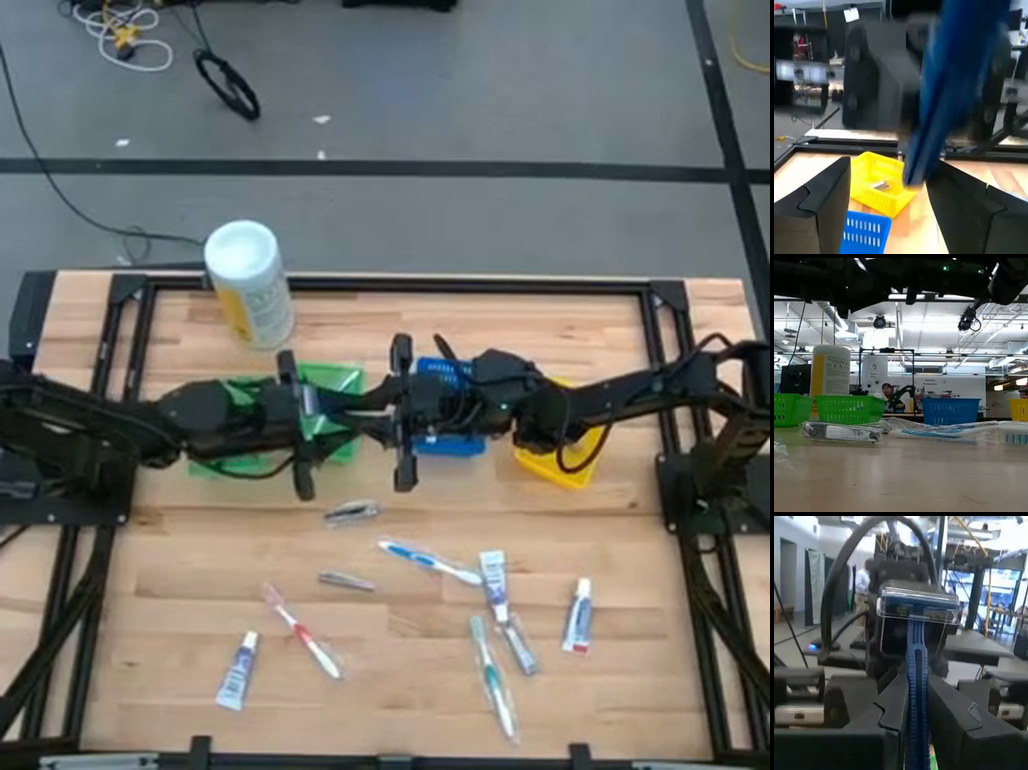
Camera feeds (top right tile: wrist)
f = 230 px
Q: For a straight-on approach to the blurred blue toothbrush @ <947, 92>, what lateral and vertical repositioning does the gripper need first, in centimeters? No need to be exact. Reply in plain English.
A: Move 1 cm to the right and 5 cm up.
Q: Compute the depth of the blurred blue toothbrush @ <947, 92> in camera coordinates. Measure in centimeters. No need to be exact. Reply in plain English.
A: It's 5 cm away.
